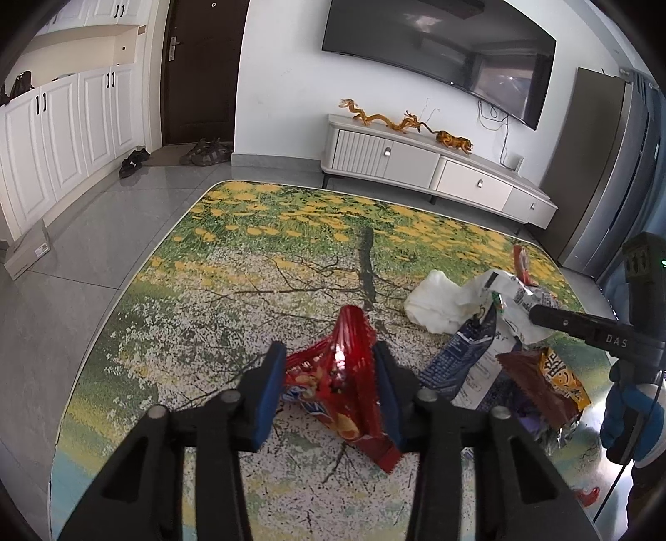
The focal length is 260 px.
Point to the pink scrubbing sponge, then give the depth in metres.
No pink scrubbing sponge visible.
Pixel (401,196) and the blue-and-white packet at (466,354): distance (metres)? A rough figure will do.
1.50 meters.
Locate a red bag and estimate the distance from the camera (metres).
(339,385), 0.10 meters
